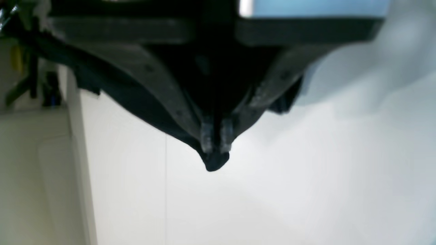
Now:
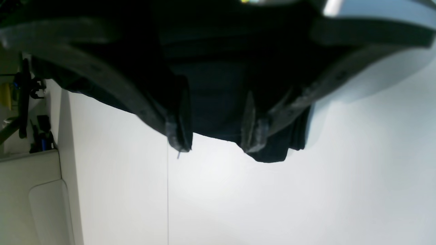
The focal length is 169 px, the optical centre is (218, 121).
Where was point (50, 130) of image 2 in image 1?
[58, 86]
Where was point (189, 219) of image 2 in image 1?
[186, 162]
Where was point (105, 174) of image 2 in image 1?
[110, 126]
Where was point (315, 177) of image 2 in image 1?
[304, 114]
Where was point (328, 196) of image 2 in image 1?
[314, 131]
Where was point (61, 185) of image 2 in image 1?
[70, 141]
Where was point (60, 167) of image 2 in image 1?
[69, 124]
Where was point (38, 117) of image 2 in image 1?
[46, 74]
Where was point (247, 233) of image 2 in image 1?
[235, 170]
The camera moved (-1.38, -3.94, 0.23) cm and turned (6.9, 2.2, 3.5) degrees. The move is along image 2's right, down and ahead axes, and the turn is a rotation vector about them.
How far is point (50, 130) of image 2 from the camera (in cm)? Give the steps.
Same point in image 1: (58, 86)
Lens distortion: too large to triangulate
Estimated depth ≈ 67.6 cm
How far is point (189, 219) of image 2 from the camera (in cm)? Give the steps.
Same point in image 1: (186, 162)
Lens distortion: too large to triangulate
Estimated depth ≈ 25.1 cm
